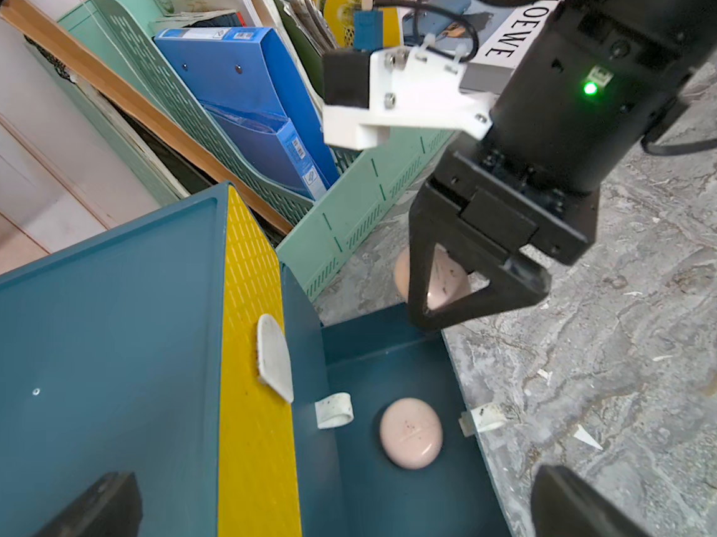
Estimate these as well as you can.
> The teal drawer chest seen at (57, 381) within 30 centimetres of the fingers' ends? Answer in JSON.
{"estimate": true}
